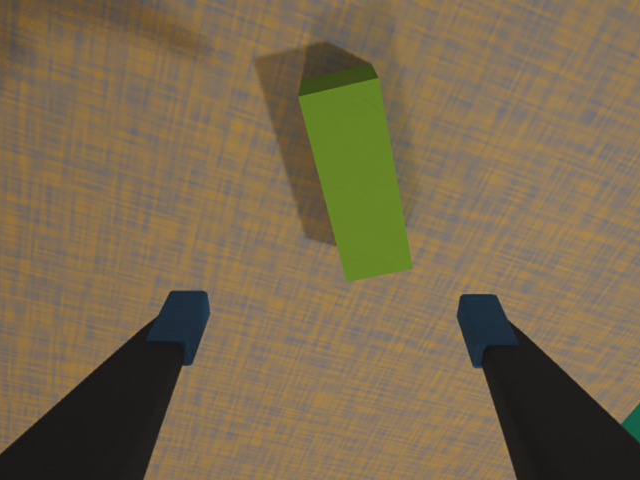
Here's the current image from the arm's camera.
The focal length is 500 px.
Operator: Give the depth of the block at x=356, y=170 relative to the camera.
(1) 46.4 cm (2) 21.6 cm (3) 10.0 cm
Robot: (2)
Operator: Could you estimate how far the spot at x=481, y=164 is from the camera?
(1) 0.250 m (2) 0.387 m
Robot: (1)
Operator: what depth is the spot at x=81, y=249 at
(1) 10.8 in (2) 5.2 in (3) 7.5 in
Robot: (1)
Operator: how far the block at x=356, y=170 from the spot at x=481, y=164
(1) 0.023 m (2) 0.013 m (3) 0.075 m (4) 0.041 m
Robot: (3)
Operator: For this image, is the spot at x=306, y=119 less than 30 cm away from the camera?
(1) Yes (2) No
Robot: (1)
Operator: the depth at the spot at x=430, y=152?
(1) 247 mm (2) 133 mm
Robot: (1)
